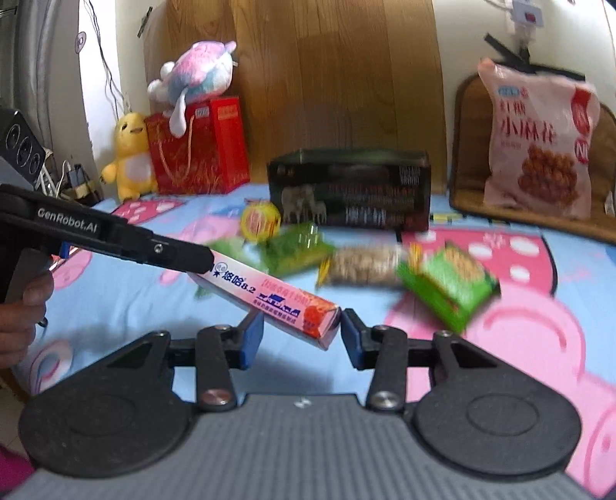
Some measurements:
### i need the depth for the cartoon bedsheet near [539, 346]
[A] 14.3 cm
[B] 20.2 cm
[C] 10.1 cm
[A]

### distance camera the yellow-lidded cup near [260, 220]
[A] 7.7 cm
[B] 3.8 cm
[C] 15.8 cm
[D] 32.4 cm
[D]

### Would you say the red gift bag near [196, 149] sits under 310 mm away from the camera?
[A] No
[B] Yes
[A]

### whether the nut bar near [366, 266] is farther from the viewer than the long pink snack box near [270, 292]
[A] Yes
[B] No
[A]

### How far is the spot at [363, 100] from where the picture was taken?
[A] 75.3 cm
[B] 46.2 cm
[B]

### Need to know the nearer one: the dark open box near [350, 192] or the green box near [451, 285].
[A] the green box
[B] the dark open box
[A]

